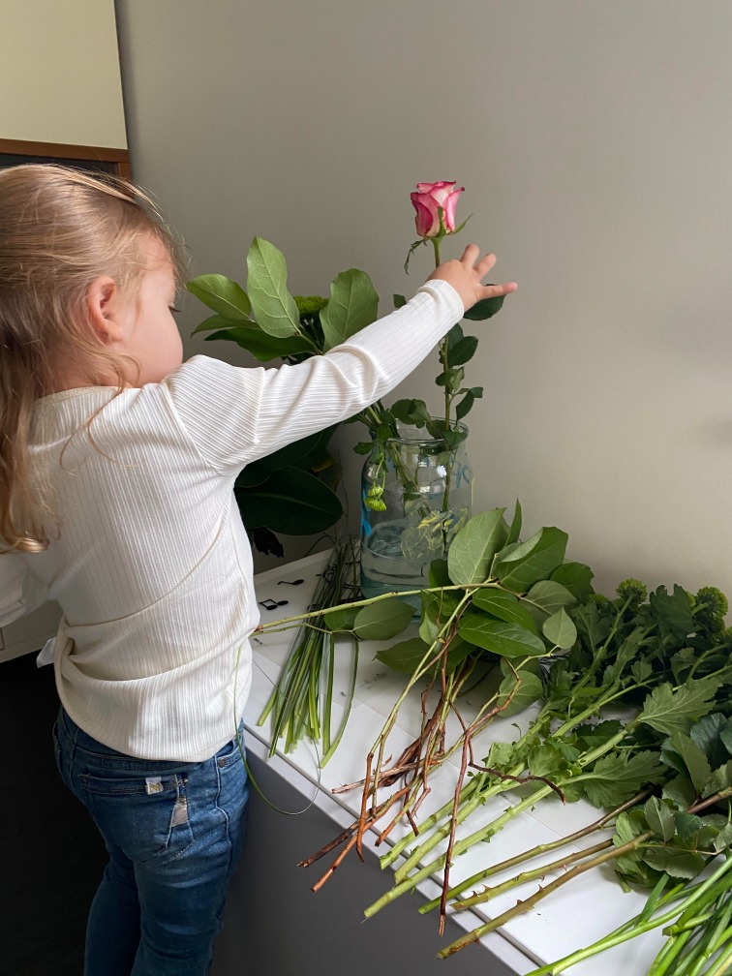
Which thing is bigger actually, the glass vase or the jeans pocket at (140, 814)? Use a full sentence.
Answer: Between the glass vase and the jeans pocket at (140, 814), the physically larger object is the glass vase.
Tell me how wide the bundle of green stems at (316, 663) is. Measure in inches. Use a full sentence.
Answer: In reality, the bundle of green stems at (316, 663) is 4.1 inches wide.
how wide would u say the glass vase is
Measure in inches. Use a full sentence.
Answer: The real width of the glass vase is roughly 4.9 inches.
How wide must the gripper open to fit around the jeans pocket at (140, 814) in inches? Use a full sentence.
Answer: The estimated width of the jeans pocket at (140, 814) is 3.3 inches.
Say how far the glass vase at (410, 508) is from the jeans pocket at (140, 814). Measure in inches. Use a full sentence.
Answer: The distance of the glass vase at (410, 508) from the jeans pocket at (140, 814) is about 17.6 inches.
The bundle of green stems at (316, 663) — depth in inches? Use a full sentence.
Answer: Measured from the camera, the bundle of green stems at (316, 663) is 44.8 inches away.
Which has the larger depth value, the glass vase or the jeans pocket at (140, 814)? Use a full sentence.
Answer: Depth comparison of the glass vase and the jeans pocket at (140, 814): the farther is the glass vase.
